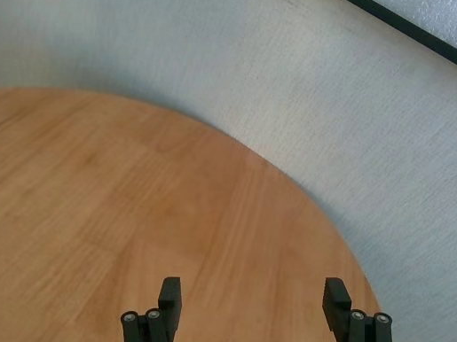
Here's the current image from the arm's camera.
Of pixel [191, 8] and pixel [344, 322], pixel [191, 8] is lower.
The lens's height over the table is 28.8 centimetres.
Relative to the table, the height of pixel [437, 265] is 1.6 centimetres.
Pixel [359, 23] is 22.1 centimetres above the table.
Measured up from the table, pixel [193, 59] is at 7.4 centimetres.
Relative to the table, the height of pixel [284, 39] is 16.4 centimetres.
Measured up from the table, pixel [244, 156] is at 0.0 centimetres.
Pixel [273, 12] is 18.4 centimetres above the table.
